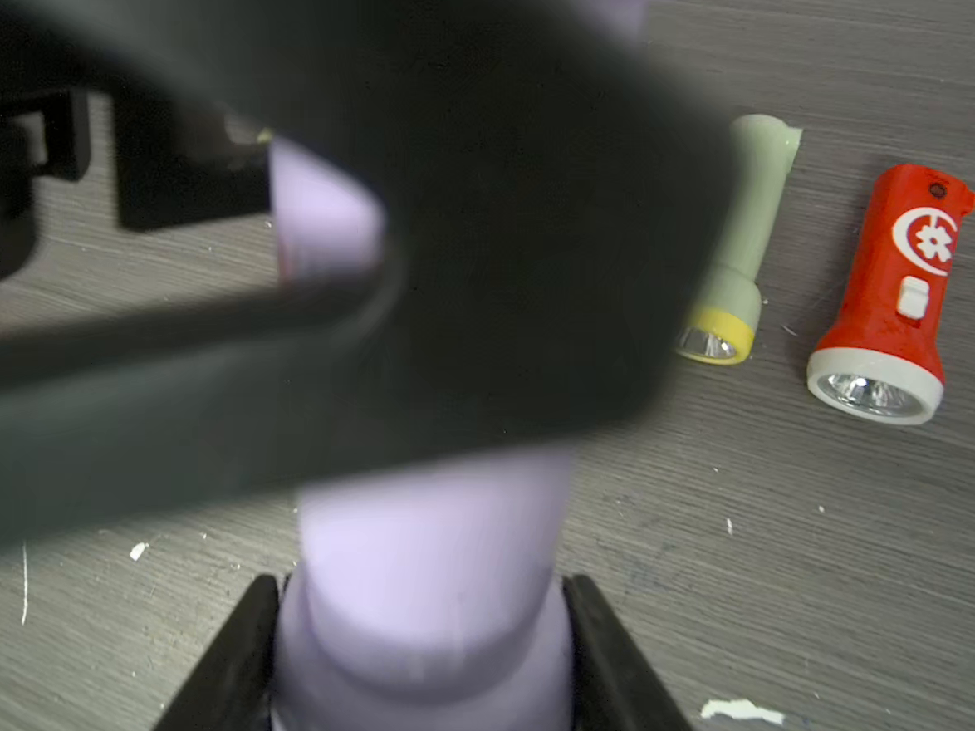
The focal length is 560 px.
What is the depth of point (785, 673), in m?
0.246
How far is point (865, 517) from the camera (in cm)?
25.7
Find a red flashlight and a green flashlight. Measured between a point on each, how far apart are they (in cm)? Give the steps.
Red flashlight: at (875, 371), depth ≈ 23.2 cm
Green flashlight: at (721, 333), depth ≈ 24.9 cm
Gap in the image plane ≈ 5.8 cm
Depth gap = 24.9 − 23.2 = 1.7 cm
Total distance = √(gap in the image plane² + depth gap²) = √(5.8² + 1.7²) = 6.0 cm
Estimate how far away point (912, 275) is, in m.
0.246
